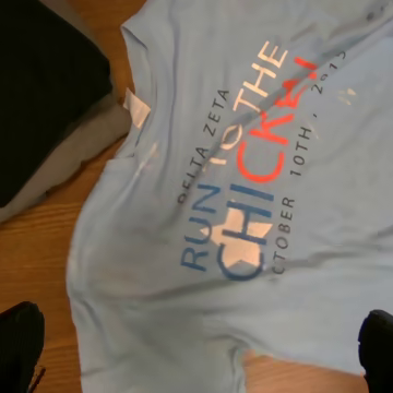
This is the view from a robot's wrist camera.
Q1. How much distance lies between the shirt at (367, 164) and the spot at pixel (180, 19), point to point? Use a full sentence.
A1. In the real scene, the shirt at (367, 164) and the spot at pixel (180, 19) are separated by 28.9 cm, point to point.

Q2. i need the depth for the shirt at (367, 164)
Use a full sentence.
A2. The picture puts the shirt at (367, 164) at a depth of 42.8 cm.

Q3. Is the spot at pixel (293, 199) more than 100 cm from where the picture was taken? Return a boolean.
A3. false

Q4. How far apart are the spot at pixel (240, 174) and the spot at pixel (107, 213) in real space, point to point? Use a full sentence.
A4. The spot at pixel (107, 213) lies at a distance from the spot at pixel (240, 174) of about 17.0 cm.

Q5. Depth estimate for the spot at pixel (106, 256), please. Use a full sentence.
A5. From the viewpoint of this photo, the spot at pixel (106, 256) is 43.8 cm away.

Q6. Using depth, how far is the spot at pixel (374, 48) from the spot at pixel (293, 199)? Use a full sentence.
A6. Measured point to point, the spot at pixel (374, 48) and the spot at pixel (293, 199) are 21.0 cm apart.

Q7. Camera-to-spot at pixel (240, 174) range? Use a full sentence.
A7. Seen from the camera, the spot at pixel (240, 174) lies at a depth of 43.2 cm.

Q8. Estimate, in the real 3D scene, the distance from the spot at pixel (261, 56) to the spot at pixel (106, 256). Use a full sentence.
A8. The straight-line distance between the spot at pixel (261, 56) and the spot at pixel (106, 256) is 31.0 cm.

